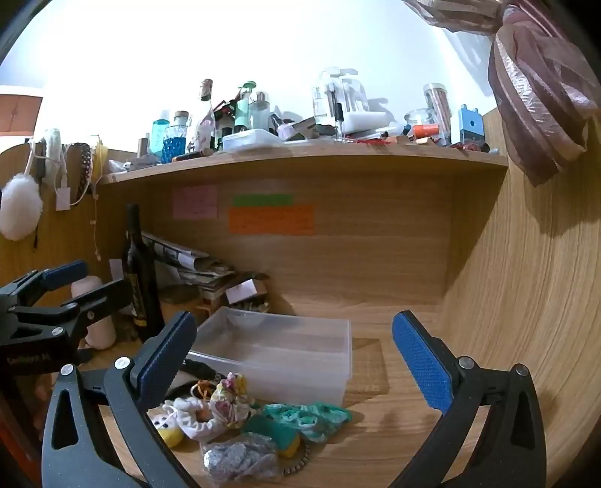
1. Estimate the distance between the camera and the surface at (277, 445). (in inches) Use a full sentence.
Along the camera's viewing axis, the surface at (277, 445) is 7.2 in out.
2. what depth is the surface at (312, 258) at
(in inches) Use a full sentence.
Measured from the camera, the surface at (312, 258) is 20.5 in away.
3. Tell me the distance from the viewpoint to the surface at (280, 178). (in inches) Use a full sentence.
The surface at (280, 178) has a depth from the camera of 19.6 in.
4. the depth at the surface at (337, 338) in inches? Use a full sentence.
The surface at (337, 338) is at a depth of 16.1 in.
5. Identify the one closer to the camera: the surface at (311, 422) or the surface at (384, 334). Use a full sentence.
Comparing the surface at (311, 422) with the surface at (384, 334), the nearer to the camera is the surface at (311, 422).
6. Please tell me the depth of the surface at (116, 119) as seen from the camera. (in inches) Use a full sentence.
In camera coordinates, the surface at (116, 119) has a depth of 22.9 in.
